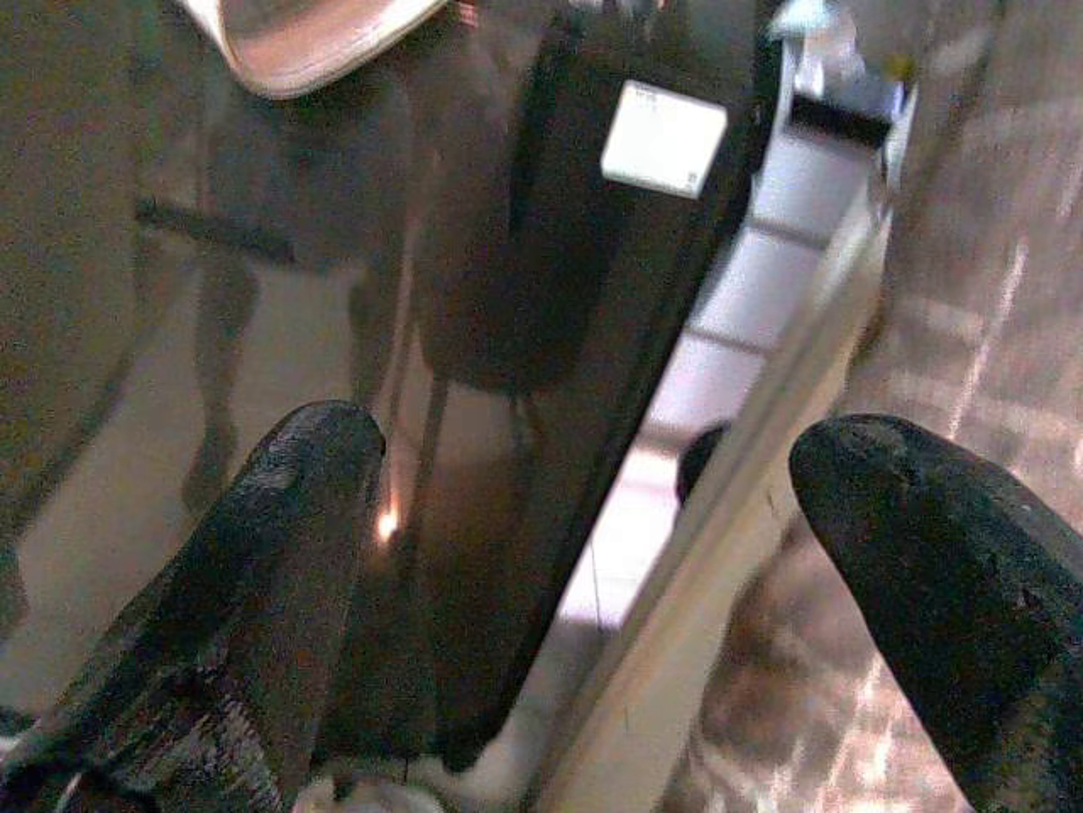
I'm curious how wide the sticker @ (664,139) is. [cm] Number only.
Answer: 5.5
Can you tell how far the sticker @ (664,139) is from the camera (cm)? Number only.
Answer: 34.3
